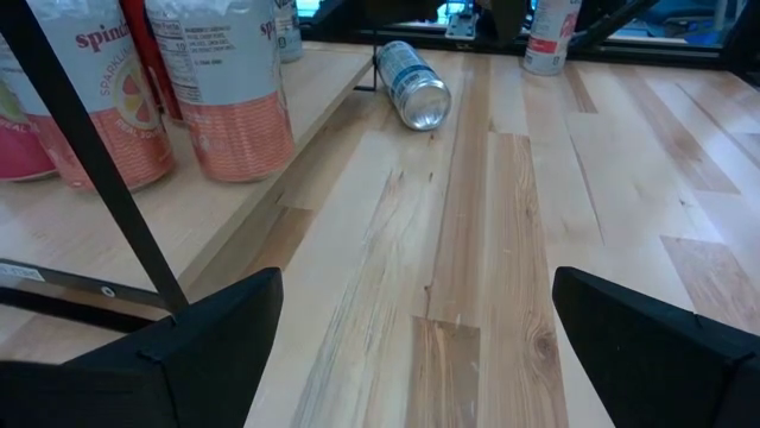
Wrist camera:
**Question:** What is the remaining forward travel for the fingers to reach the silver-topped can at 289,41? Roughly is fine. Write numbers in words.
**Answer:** Forty centimetres.

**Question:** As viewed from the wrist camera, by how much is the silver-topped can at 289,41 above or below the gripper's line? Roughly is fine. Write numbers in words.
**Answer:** Ten centimetres up.

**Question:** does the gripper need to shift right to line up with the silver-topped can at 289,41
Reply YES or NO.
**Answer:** NO.

